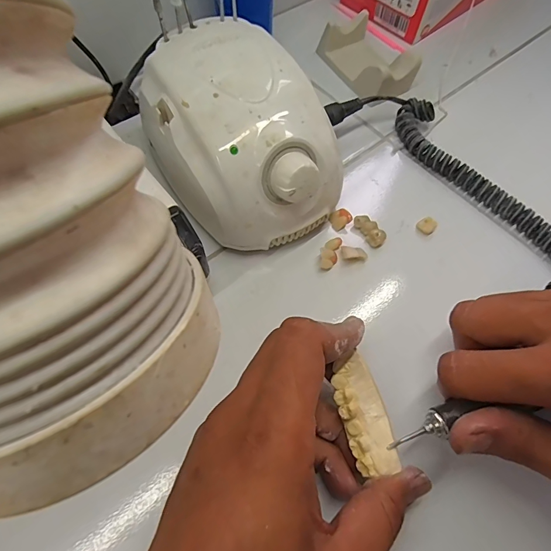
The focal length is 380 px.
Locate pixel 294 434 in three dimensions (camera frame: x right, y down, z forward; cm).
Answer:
(0.7, 6.1, 14.6)

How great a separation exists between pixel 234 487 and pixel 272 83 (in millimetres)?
213

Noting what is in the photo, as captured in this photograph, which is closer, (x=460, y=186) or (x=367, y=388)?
(x=367, y=388)

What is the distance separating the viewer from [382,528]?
0.161 m

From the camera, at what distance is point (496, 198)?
0.283 m

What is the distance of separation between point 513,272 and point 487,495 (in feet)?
0.478

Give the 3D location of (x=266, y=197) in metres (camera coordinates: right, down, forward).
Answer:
(-0.006, -0.048, 0.234)

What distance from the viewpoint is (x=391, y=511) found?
0.166 meters

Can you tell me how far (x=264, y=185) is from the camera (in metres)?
0.230

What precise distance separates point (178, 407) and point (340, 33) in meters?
0.378

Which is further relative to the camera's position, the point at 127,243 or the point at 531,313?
the point at 531,313

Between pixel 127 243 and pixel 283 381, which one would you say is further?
pixel 283 381

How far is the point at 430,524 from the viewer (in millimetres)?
198

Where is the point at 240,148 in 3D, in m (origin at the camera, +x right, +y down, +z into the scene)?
(-0.020, -0.073, 0.220)

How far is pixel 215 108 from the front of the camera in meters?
0.220

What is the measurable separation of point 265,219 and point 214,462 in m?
0.142

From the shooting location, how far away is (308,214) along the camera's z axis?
10.01 inches

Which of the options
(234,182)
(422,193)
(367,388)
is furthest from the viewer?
(422,193)

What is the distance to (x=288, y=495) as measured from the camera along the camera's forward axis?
13.8cm

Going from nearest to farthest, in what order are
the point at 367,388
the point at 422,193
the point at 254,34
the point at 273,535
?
the point at 273,535 < the point at 367,388 < the point at 254,34 < the point at 422,193

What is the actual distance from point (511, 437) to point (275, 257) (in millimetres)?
167

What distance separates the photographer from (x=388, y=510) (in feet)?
0.544

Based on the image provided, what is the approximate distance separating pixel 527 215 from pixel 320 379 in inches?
8.65
